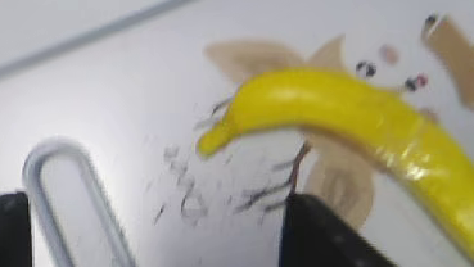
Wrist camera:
Question: How far ahead of the fingertips is the banana, measured along the gripper's pointing direction (centimetres)? Answer in a sentence.
Answer: Measured along the approach axis, the fingertips are short of the banana by 21.6 cm.

Question: How far apart sideways are the gripper tips and the banana, and in what direction (centimetres)? Answer in a sentence.
Answer: The off-center distance of the banana from the gripper centerline is 10.1 cm to the right.

